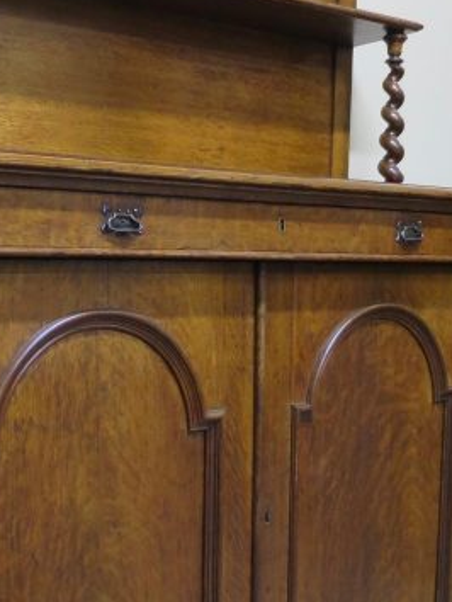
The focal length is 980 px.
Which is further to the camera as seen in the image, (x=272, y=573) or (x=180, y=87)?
(x=180, y=87)

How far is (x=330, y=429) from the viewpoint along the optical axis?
178 centimetres

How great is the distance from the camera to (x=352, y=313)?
1801 millimetres

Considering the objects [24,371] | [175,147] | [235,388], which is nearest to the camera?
[24,371]

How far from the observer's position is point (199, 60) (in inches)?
82.8

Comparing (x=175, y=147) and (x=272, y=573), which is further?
(x=175, y=147)

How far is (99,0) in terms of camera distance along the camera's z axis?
76.6 inches

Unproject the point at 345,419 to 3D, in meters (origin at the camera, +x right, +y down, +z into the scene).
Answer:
(0.22, 0.22, 1.81)

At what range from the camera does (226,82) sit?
2144mm

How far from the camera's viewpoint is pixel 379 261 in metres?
1.81

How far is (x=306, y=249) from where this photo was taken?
1.68 metres

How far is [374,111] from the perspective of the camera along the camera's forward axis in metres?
2.56

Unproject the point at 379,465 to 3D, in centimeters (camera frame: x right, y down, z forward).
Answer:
(29, 31, 188)

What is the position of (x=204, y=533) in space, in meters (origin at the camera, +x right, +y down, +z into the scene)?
(-0.03, 0.38, 1.59)

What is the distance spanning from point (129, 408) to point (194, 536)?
26 cm

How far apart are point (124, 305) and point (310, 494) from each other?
20.8 inches

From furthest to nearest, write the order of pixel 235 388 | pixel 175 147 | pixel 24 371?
pixel 175 147 → pixel 235 388 → pixel 24 371

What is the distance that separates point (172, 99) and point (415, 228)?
0.58 m

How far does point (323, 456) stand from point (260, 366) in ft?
0.78

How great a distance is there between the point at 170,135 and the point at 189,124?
54mm

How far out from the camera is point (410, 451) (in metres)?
1.94

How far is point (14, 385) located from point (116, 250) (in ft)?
0.80
